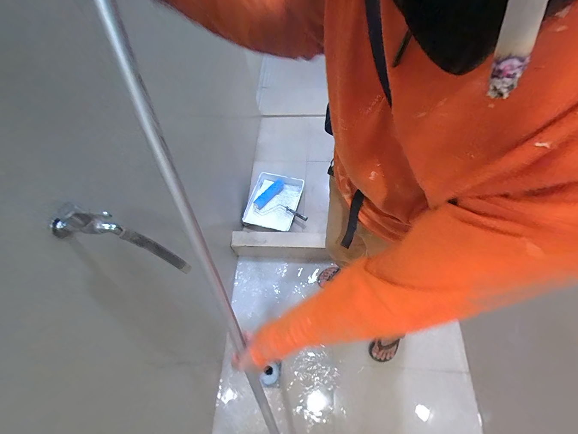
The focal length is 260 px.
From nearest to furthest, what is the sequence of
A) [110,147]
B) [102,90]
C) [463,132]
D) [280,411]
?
[463,132], [102,90], [110,147], [280,411]

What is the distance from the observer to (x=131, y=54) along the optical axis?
0.285m

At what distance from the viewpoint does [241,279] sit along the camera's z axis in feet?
4.390

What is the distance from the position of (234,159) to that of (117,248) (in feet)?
3.590

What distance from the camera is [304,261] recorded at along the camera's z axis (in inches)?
54.80

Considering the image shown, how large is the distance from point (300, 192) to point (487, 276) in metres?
1.301

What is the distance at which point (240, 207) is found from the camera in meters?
1.595

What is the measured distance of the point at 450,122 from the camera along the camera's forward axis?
205mm

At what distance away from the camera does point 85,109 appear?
313 millimetres

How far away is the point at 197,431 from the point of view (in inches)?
42.00

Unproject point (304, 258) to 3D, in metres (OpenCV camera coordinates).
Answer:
(0.085, 0.228, 1.400)

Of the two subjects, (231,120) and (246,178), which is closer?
(231,120)

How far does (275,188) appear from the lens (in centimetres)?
152.9

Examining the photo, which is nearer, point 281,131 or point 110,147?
point 110,147

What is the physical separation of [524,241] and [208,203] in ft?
4.263

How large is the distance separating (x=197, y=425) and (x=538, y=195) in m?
1.386

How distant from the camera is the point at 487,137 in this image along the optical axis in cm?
18.6

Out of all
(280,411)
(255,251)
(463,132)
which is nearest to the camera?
(463,132)

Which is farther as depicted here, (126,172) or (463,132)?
(126,172)

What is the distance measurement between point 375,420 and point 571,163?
1.318 metres

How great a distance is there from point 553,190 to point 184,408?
4.500 feet

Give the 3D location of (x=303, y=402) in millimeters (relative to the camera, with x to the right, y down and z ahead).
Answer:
(63, 817, 1133)

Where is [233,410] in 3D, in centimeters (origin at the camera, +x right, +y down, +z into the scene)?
(-23.8, 83.3, 110.7)
